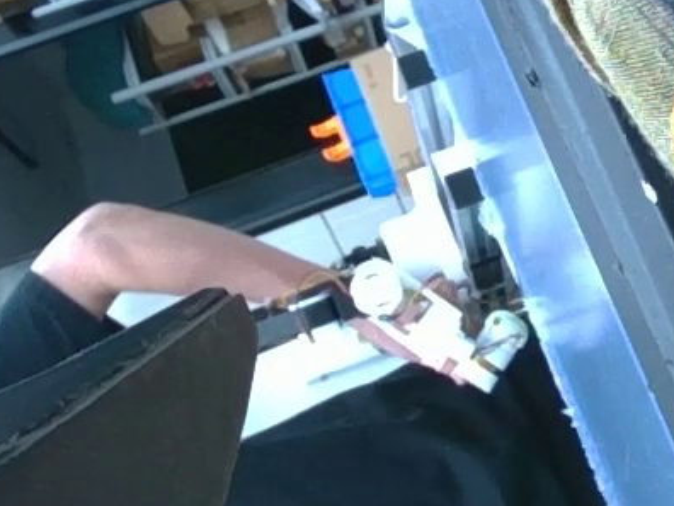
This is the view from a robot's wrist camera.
In this image, the depth of pixel x=577, y=477 is roughly 1.02 m.
Pixel x=550, y=191 sits 0.47 m from the camera.
Seen from the camera, pixel x=176, y=58 lies at a depth of 5.00 m.
The distance from the camera to pixel x=477, y=469 is 1.01 m.
The vector from pixel x=577, y=477 to pixel x=477, y=469 has a length of 0.10 m.
Given pixel x=356, y=97 and pixel x=67, y=426, the farther one from the lens is pixel x=356, y=97.
The actual distance between pixel x=67, y=426 and pixel x=550, y=191 is close to 0.39 m.
Looking through the camera, pixel x=487, y=149 is about 0.67 m away.
